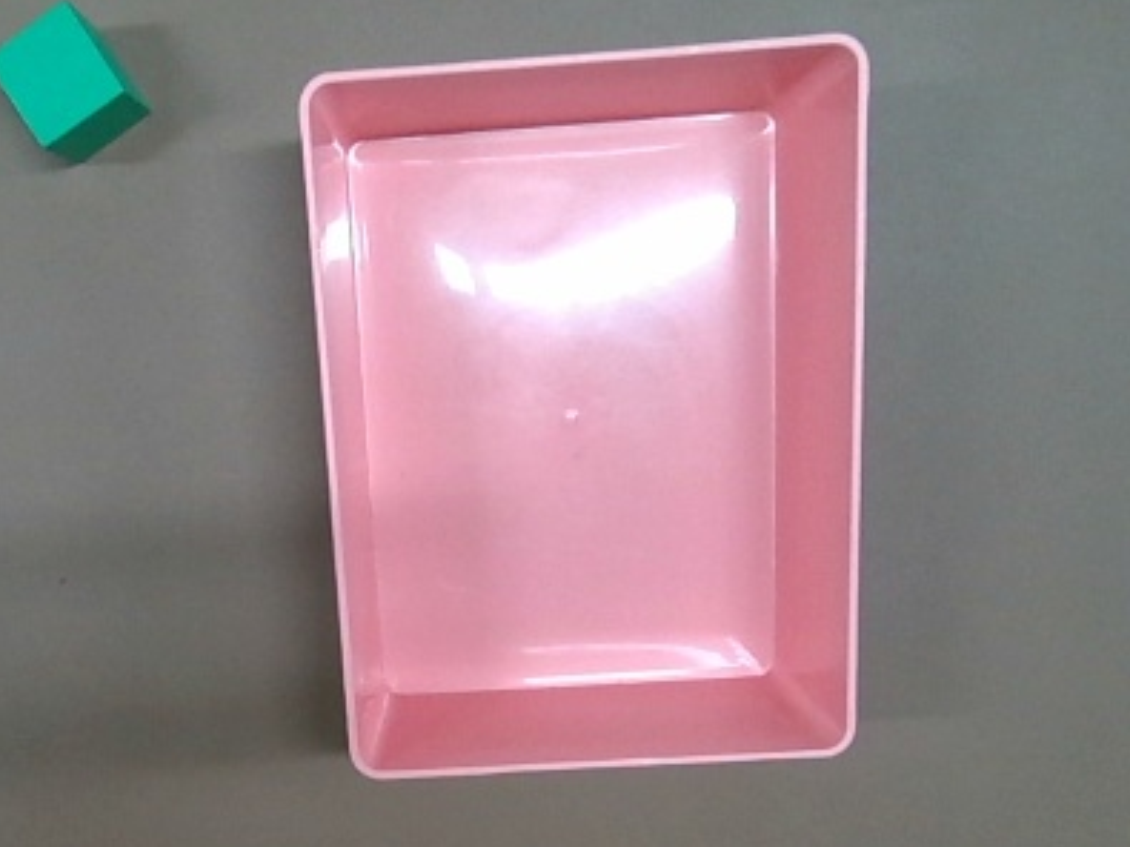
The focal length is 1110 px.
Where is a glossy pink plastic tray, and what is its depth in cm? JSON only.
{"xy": [587, 264], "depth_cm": 57.5}
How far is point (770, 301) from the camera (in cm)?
57.6
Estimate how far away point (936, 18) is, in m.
0.542
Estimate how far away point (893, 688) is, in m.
0.620
